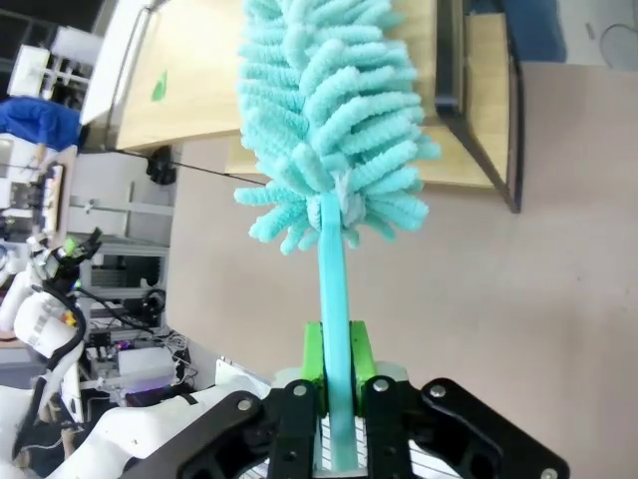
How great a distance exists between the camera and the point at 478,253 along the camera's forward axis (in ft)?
1.51

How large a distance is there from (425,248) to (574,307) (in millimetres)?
233

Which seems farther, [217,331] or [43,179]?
[43,179]

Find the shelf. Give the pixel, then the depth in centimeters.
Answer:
(199, 100), 28.2 centimeters

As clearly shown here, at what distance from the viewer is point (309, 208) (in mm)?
140

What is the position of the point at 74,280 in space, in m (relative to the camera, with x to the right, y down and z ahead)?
(-0.541, 0.075, 0.661)

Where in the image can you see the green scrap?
(159,88)

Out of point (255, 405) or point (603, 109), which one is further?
point (603, 109)

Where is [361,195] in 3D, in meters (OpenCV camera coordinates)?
(0.017, -0.021, 0.145)

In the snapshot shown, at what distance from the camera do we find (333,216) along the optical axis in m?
0.13

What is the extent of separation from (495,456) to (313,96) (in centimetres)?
13.4

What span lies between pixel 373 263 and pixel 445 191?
0.520 ft

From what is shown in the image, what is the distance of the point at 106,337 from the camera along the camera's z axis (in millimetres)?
1822

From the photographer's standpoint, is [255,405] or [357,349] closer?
[255,405]

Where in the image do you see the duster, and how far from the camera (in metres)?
(329, 110), 0.132 metres

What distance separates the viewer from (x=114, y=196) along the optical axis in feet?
9.51

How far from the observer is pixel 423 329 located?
50.3 cm

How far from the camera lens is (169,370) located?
2105 mm

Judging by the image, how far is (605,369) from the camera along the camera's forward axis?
34.1 cm

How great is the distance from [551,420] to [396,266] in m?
0.33
